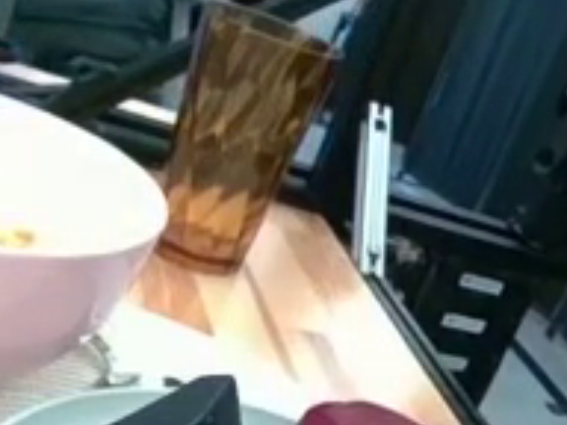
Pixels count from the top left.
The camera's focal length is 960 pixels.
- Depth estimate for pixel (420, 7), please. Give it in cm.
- approximately 79.3cm
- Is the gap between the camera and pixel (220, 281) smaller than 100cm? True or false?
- true
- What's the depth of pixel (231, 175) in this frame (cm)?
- approximately 60.6cm
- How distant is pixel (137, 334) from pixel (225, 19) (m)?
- approximately 0.193m
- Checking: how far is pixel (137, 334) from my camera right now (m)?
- approximately 0.518m
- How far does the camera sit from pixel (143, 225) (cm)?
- approximately 41.1cm
